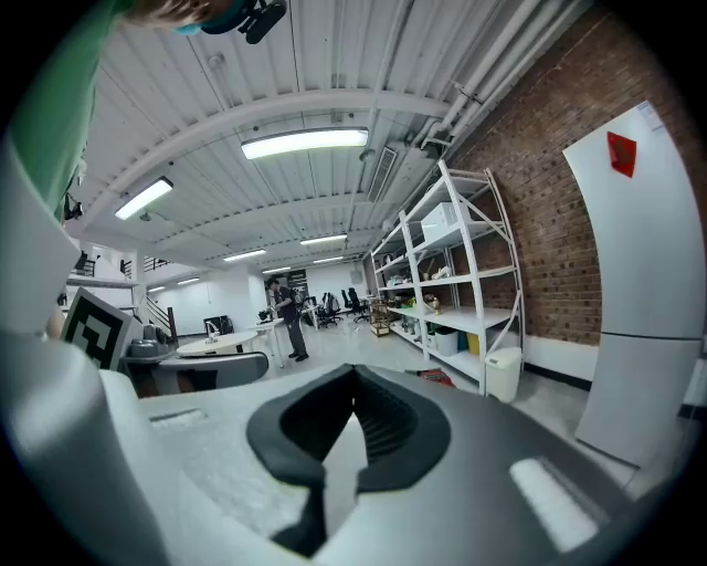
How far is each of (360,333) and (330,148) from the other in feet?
12.108

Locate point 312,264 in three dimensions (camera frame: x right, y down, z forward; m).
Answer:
(-1.436, -0.555, 5.482)

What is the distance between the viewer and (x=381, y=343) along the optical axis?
2.970m

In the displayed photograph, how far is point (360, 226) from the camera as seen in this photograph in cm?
461.7

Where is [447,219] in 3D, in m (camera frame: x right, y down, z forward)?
(0.817, -0.542, 1.297)

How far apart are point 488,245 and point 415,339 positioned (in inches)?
60.92

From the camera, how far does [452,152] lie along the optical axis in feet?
5.168

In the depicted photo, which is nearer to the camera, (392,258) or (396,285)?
(396,285)

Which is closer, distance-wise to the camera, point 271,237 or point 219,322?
point 271,237

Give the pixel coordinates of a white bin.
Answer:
(504, 374)

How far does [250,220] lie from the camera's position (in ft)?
8.825

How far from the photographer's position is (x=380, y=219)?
433.2cm

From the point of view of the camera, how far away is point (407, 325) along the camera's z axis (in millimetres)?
2833

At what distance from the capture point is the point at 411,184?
2.317 m

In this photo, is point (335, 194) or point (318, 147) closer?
point (318, 147)

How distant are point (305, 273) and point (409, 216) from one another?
14.104 feet

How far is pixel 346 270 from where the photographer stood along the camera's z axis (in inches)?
224.67

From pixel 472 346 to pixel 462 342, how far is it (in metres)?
0.153
